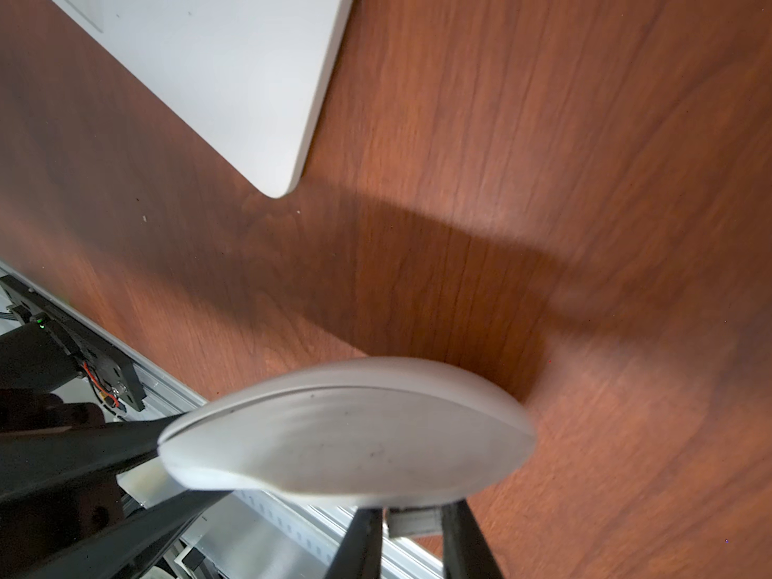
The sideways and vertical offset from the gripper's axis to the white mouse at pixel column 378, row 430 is 10 millimeters left and 24 millimeters up.
